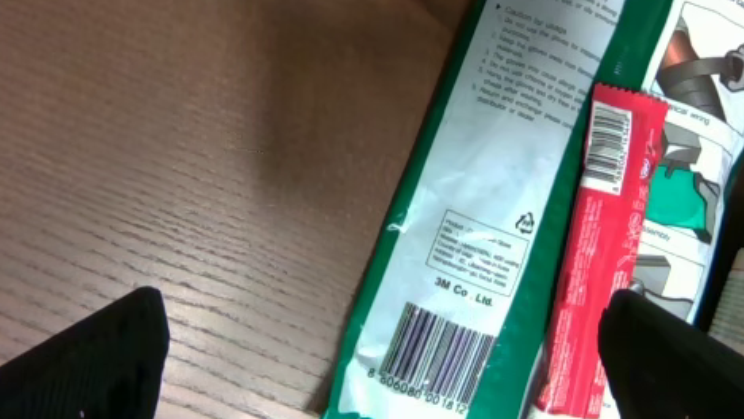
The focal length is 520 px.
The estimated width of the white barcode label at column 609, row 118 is 1.5 centimeters.
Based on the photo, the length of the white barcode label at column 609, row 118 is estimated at 3.2 centimeters.
